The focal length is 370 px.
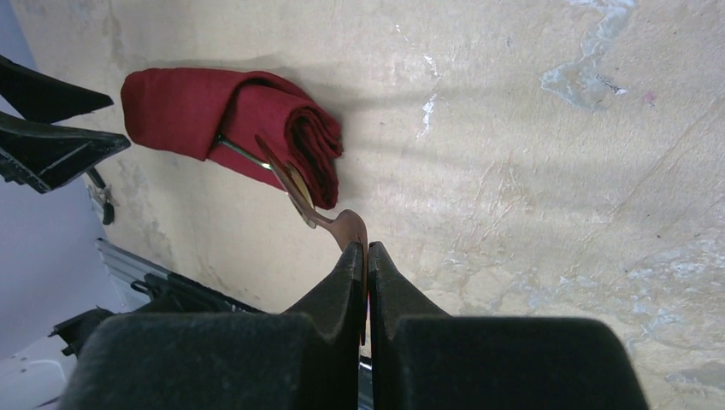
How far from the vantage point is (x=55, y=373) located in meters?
0.426

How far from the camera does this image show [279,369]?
31 mm

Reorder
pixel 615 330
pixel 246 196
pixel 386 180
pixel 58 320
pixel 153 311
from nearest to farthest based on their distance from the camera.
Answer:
pixel 615 330
pixel 386 180
pixel 246 196
pixel 153 311
pixel 58 320

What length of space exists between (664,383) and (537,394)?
0.818ft

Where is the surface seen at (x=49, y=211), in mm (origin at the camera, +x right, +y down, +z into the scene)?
(-562, 0, 643)

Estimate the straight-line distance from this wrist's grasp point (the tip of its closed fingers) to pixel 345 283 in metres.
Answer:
0.051

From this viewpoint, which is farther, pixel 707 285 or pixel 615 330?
pixel 615 330

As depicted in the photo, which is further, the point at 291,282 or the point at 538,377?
the point at 291,282

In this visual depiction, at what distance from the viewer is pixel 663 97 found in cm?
16.3

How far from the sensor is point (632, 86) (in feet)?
0.550

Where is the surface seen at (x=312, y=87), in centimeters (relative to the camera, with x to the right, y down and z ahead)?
(-4.2, -9.2, 27.5)

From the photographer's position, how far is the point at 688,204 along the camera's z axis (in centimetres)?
17.2

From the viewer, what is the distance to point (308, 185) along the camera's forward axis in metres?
0.268

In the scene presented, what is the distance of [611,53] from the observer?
0.550 ft

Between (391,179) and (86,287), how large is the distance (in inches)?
29.25

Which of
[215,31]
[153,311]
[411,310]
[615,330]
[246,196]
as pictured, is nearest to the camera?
[411,310]

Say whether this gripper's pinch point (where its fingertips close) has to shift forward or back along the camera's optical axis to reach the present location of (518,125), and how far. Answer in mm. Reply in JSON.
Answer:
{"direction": "forward", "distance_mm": 53}

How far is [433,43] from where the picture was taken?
8.35 inches

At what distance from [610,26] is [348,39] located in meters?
0.148

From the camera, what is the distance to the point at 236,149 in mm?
328

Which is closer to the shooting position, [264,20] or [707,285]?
[707,285]

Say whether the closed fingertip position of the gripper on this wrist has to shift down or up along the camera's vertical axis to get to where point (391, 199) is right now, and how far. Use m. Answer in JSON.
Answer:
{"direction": "up", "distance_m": 0.024}

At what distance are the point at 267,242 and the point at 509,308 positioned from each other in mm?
244

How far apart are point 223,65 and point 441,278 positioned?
0.844 feet

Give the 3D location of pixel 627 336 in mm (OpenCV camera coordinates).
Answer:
(148, 71, 210)

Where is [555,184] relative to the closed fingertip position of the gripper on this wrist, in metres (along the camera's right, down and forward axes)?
(0.104, -0.030, 0.053)

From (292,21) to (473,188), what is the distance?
0.565 ft
